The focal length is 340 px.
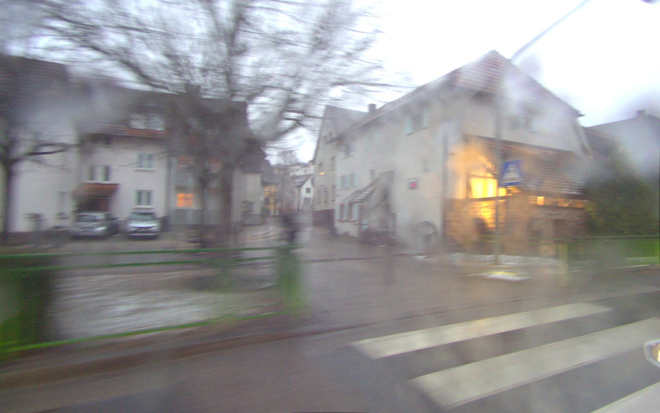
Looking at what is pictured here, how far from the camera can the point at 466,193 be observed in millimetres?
16191

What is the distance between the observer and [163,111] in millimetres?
6452

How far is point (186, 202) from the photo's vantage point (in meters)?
26.0

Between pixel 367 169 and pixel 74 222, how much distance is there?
697 inches

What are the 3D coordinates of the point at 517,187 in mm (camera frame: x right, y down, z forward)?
(5379, -611, 9835)

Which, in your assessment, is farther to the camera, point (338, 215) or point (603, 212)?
point (338, 215)

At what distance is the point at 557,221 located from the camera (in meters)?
15.0

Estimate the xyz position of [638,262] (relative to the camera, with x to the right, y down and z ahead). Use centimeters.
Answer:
(922, 154, 1021)

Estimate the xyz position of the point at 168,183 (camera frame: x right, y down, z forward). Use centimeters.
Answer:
(-1232, -181, 2549)

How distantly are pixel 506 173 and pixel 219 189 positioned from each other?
26.9ft

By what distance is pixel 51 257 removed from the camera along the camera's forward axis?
133 inches

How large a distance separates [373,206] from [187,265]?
13.1 meters

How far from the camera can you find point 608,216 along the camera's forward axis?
14.2m

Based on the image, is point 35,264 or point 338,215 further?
point 338,215

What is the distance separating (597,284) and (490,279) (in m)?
2.27

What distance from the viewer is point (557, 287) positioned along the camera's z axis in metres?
6.97

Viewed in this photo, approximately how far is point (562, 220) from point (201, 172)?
15133mm

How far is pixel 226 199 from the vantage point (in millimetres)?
6795

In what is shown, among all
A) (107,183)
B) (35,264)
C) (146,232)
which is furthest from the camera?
(107,183)

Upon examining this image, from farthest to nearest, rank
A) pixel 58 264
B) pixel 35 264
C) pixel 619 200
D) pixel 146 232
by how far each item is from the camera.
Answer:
1. pixel 146 232
2. pixel 619 200
3. pixel 58 264
4. pixel 35 264

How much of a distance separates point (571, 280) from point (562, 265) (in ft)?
2.39

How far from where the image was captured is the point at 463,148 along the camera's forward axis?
53.4 ft

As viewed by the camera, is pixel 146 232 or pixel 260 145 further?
pixel 146 232
